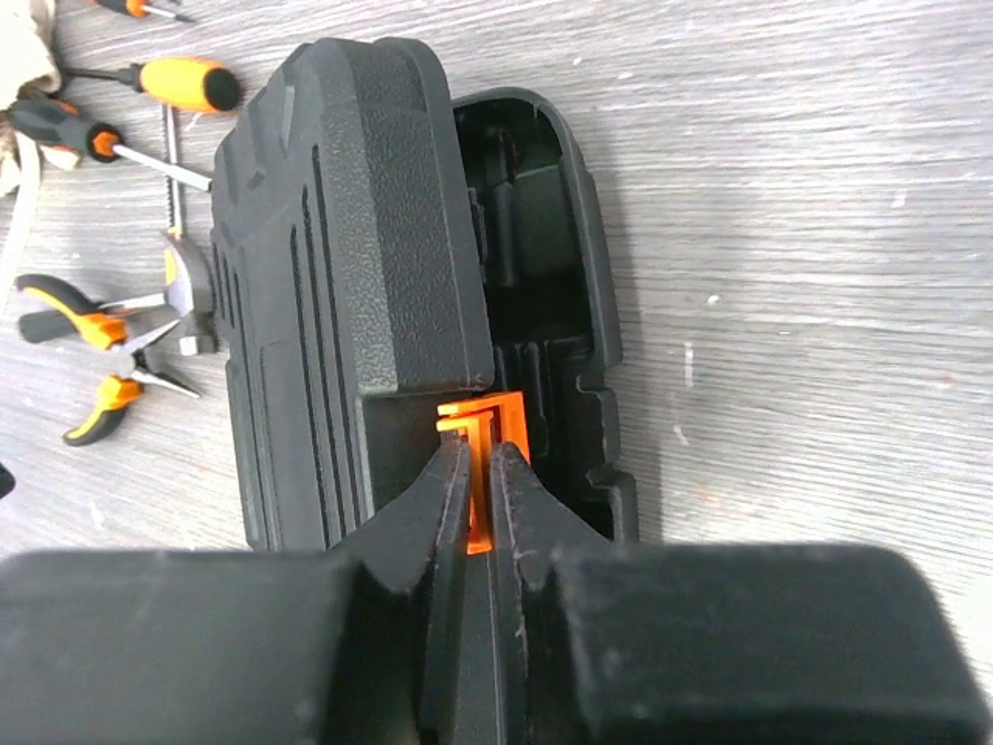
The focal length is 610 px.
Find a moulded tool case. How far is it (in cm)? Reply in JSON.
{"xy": [411, 249], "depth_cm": 14.9}
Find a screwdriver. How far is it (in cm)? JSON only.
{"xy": [53, 123], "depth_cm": 38.2}
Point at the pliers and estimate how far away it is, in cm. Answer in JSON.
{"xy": [104, 332], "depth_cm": 37.2}
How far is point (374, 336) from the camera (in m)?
0.14
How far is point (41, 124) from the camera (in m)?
0.39
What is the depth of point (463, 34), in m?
0.26
